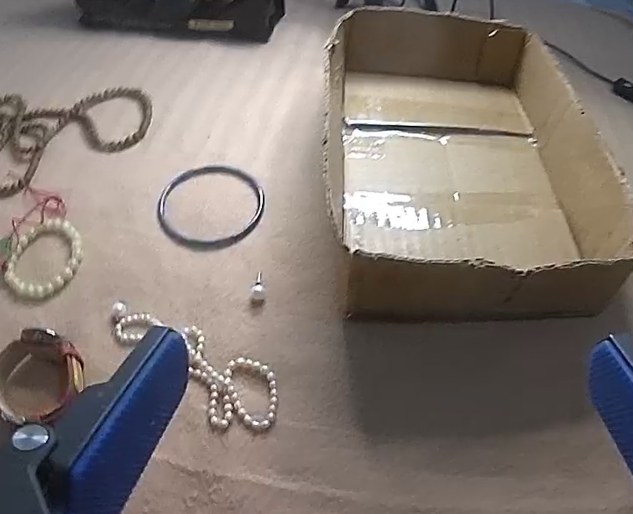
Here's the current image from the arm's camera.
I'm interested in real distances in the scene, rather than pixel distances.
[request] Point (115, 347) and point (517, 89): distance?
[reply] That's roughly 15.0 in.
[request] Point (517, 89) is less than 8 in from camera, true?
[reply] no
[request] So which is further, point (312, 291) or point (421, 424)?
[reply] Point (312, 291), it's more distant.
